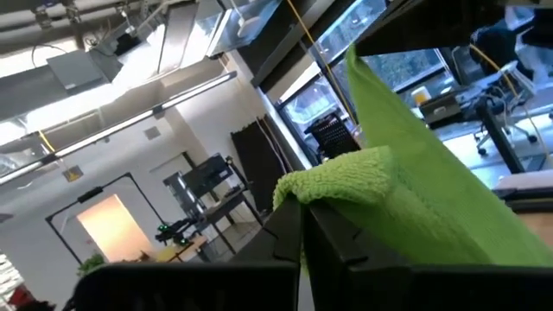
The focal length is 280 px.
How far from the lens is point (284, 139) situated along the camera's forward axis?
5078 millimetres

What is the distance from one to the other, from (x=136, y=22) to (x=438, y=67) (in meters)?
3.384

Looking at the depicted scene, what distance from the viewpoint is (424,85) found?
3.319m

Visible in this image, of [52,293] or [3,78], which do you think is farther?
[52,293]

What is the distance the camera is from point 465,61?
2.868m

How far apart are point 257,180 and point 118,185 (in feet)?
7.229

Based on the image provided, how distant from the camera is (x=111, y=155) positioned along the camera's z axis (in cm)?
428.0

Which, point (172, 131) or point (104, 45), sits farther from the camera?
point (172, 131)

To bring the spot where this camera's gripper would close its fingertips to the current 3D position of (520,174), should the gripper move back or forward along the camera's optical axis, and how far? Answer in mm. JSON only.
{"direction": "forward", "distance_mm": 635}

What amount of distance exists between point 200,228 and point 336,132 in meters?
1.902

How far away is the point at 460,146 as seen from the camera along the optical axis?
310.8 centimetres

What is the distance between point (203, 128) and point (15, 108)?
2565 mm

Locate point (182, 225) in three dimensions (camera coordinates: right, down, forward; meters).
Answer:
(-1.119, 0.779, 3.240)

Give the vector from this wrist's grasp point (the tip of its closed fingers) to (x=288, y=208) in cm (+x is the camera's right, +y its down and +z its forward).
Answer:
(-0.7, -0.3, -2.3)

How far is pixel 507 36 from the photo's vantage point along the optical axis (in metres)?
2.474

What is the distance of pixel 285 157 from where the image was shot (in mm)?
5049

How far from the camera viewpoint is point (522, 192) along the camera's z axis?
675mm

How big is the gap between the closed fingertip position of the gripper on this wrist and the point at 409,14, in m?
0.179

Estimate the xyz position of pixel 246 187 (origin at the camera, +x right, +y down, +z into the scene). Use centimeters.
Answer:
(-39.3, 36.3, 340.0)

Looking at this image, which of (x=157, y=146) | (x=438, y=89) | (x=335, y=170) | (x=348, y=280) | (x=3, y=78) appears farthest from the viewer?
(x=157, y=146)

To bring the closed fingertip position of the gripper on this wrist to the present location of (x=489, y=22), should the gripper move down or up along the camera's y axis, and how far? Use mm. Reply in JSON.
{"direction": "up", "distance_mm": 116}

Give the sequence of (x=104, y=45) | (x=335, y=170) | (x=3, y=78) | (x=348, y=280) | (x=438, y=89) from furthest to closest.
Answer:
1. (x=438, y=89)
2. (x=104, y=45)
3. (x=3, y=78)
4. (x=335, y=170)
5. (x=348, y=280)

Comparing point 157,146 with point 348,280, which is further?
point 157,146

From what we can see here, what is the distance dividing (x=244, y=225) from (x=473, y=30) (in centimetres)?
526.8

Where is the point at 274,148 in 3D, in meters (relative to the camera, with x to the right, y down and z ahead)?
(-0.082, -0.172, 4.889)

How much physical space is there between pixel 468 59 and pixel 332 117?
1.617 m

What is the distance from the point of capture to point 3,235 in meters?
3.657
